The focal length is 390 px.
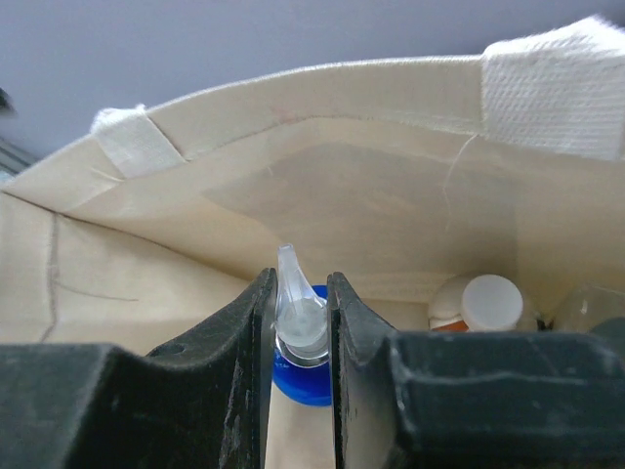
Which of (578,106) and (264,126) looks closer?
(578,106)

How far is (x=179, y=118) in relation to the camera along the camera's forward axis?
17.5 cm

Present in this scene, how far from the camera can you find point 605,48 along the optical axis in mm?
92

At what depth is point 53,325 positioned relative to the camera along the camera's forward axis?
0.691ft

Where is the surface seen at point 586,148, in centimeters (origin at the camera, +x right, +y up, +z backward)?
(7.8, 2.4, -11.1)

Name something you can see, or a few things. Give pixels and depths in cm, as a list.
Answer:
- bag [342,176]: 21.0 cm
- blue bottle [298,383]: 16.6 cm

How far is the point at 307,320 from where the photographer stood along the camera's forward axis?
0.140m

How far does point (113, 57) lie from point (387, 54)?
35.1 cm

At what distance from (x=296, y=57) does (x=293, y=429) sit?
429 millimetres

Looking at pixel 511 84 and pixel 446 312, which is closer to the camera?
pixel 511 84

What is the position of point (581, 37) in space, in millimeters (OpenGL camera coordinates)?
(64, 48, -93)

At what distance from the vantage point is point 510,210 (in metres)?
0.178

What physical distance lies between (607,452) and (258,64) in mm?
542

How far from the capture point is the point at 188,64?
500 mm

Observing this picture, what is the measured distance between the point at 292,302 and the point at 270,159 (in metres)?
0.087

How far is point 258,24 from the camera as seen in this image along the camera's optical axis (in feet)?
1.492

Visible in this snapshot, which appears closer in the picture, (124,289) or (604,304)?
(604,304)

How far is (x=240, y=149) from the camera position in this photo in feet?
0.630
